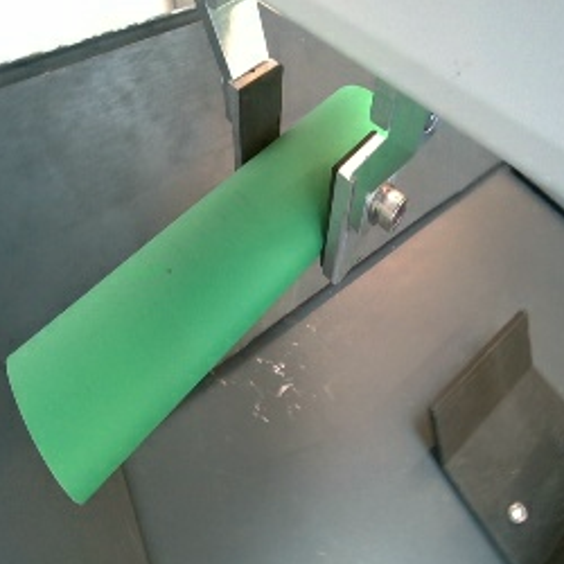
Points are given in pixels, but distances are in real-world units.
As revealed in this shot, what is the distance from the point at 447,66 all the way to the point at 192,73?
262 mm

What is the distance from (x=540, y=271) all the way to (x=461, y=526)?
23.3 centimetres

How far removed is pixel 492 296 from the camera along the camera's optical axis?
0.36 metres

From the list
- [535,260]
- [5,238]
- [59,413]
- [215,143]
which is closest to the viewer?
[59,413]

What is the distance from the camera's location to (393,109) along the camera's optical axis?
10.8cm

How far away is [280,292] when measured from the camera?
5.27 inches

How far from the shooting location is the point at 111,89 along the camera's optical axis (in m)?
0.26

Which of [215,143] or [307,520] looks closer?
[307,520]

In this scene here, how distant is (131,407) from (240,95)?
93 mm

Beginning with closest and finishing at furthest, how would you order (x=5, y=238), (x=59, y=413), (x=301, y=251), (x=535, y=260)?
(x=59, y=413), (x=301, y=251), (x=5, y=238), (x=535, y=260)

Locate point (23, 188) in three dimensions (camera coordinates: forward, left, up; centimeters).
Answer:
(23.7, 17.8, 4.8)

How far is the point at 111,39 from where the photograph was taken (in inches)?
10.39

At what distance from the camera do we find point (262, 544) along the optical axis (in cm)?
24.3

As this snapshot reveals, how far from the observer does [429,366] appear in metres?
0.32

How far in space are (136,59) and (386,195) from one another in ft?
0.76

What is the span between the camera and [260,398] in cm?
29.4

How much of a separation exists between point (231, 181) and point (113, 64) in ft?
0.61

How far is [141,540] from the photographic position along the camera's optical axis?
0.768 ft

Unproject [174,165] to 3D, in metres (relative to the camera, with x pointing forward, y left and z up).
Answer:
(0.279, 0.085, 0.069)

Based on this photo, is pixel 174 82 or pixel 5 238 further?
pixel 174 82

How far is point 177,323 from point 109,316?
20 millimetres

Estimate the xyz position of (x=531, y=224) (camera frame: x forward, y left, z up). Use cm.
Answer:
(40.8, -28.5, 4.9)
